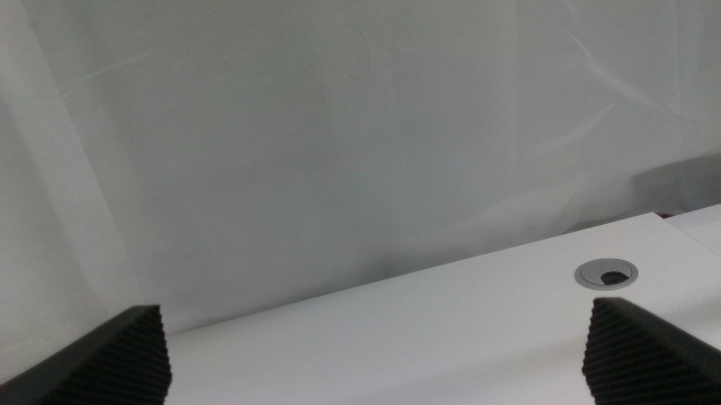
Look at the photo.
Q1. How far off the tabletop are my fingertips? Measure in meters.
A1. ~0.220 m

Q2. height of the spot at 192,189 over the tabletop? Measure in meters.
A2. ~0.168 m

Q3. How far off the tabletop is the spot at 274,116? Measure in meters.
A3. ~0.221 m

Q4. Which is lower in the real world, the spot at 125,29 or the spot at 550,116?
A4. the spot at 550,116

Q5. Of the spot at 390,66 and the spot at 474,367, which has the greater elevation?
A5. the spot at 390,66

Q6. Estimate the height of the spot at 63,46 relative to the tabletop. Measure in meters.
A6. ~0.346 m

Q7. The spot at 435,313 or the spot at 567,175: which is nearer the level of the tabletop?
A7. the spot at 435,313

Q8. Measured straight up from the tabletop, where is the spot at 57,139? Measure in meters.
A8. ~0.261 m

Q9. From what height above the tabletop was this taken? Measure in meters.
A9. ~0.289 m

